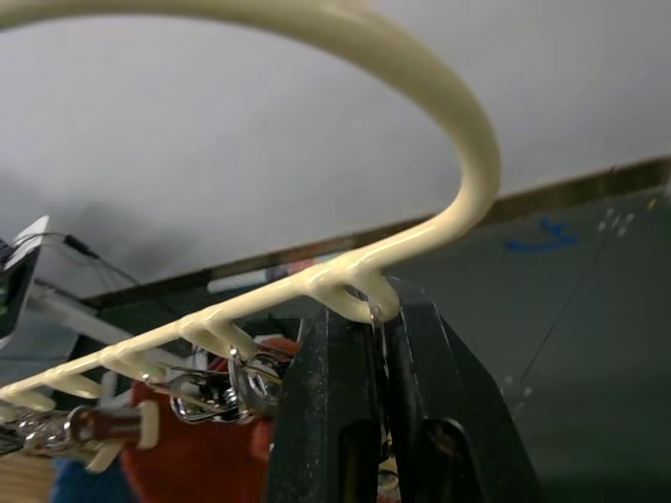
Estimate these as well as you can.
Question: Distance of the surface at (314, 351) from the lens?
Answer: 71 mm

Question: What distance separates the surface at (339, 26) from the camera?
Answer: 62 mm

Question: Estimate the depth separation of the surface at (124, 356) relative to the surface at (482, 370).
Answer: 42 mm

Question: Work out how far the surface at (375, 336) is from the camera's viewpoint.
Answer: 76 mm

